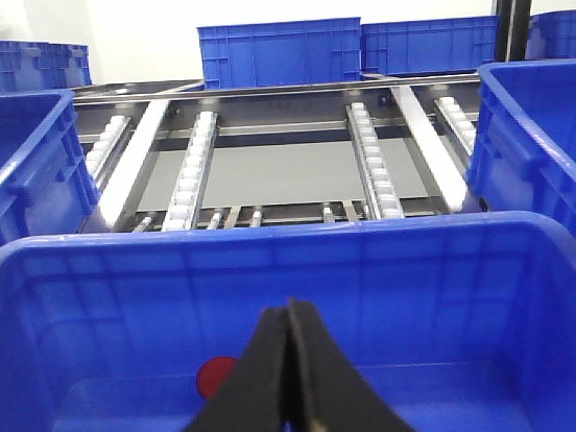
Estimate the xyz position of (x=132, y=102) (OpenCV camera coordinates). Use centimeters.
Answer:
(-32.0, -23.2, 104.7)

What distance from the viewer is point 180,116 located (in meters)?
1.06

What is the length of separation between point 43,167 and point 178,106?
1.704 feet

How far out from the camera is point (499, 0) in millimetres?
1750

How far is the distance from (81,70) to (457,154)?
59.84 inches

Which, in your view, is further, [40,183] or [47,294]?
[40,183]

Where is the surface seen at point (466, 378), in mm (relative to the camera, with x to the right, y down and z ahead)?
(160, 145, 471)

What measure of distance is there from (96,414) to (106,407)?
0.033 feet

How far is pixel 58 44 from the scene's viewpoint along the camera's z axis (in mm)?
1709

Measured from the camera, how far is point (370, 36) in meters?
1.70

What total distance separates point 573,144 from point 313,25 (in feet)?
2.77

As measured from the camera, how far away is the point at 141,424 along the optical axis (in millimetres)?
449

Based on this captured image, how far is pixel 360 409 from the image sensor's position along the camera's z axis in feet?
0.24

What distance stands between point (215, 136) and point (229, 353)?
616mm

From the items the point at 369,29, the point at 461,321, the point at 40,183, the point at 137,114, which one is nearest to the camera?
the point at 461,321

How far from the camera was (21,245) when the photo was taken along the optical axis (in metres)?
0.40

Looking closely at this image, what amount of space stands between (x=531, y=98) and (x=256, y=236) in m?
0.49

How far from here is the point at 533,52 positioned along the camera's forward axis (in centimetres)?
179.3

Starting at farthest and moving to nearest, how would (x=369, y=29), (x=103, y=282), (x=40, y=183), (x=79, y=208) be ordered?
(x=369, y=29), (x=79, y=208), (x=40, y=183), (x=103, y=282)

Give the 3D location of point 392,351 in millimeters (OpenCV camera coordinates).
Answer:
(94, 122, 471)

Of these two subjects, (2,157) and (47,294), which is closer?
(47,294)

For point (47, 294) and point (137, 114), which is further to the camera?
point (137, 114)

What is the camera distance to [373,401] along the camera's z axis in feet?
0.25
